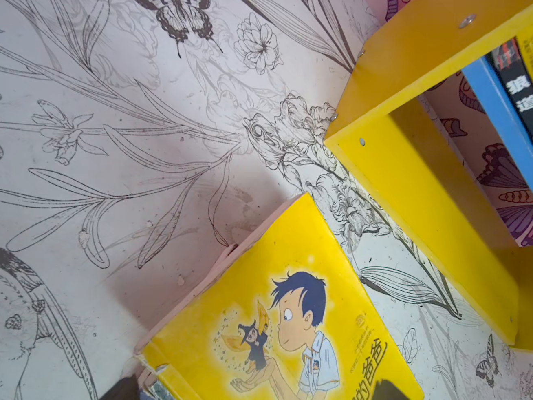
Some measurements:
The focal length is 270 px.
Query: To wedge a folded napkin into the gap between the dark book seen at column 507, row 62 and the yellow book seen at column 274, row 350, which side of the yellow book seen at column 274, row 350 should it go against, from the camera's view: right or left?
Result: right
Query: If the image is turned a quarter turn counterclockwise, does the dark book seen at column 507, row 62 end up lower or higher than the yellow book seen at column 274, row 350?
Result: higher
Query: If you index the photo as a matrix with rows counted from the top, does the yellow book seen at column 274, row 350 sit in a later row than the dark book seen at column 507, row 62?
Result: yes
